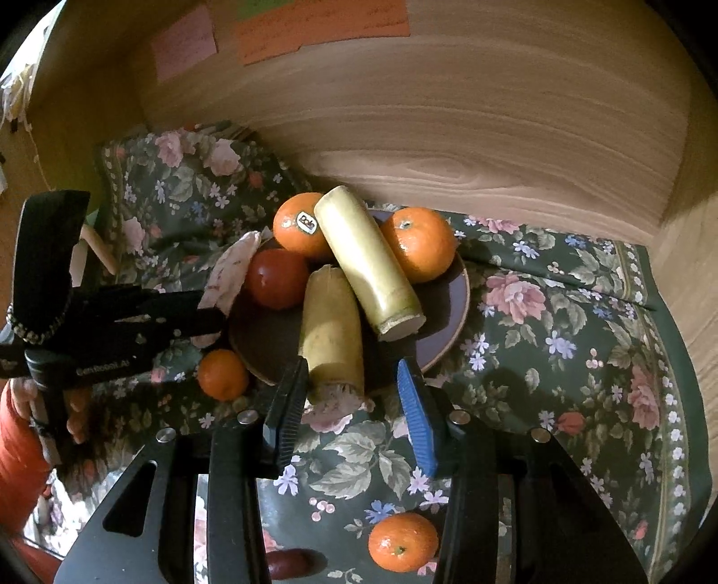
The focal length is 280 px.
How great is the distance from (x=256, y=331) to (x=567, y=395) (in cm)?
23.7

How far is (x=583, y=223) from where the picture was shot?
22.3 cm

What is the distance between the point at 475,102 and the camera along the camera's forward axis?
0.639 ft

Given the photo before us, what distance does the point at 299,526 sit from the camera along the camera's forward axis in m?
0.12

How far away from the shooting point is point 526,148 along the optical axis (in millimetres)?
205

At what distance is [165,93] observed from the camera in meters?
0.28

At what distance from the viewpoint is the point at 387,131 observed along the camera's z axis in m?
0.26

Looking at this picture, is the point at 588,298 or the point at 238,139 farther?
the point at 238,139

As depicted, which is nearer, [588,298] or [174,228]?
[588,298]

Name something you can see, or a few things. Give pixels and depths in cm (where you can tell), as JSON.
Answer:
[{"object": "floral cloth", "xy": [561, 336], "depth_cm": 17.0}, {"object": "dark round plate", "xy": [453, 309], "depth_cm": 18.7}, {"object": "red tomato", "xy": [275, 277], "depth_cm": 19.4}, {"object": "small orange", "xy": [222, 375], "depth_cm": 16.4}, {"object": "wooden wall", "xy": [448, 112], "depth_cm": 21.4}, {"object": "small dark red fruit", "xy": [290, 564]}]

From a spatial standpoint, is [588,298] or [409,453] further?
[588,298]

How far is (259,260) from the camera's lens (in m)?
0.20

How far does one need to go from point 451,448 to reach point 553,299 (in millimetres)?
199

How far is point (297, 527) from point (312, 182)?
360 millimetres

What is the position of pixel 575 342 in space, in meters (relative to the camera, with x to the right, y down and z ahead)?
(0.176, 0.035, 0.164)

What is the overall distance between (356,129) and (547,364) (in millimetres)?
290

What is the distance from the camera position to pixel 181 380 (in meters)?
0.19

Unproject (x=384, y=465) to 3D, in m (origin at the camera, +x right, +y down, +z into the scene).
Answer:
(0.019, 0.096, 0.138)
